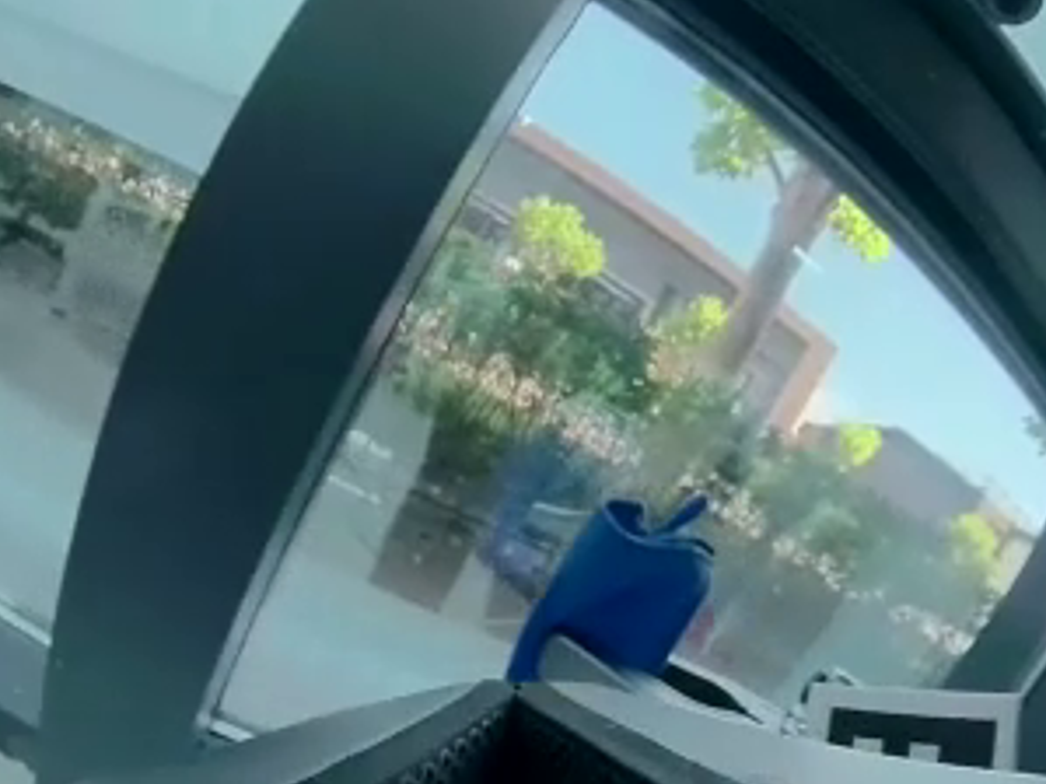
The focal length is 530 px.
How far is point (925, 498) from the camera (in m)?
0.461
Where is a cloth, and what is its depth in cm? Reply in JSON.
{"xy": [617, 586], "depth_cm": 22.5}
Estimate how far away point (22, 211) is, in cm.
26.7
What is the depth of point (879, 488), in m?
0.445
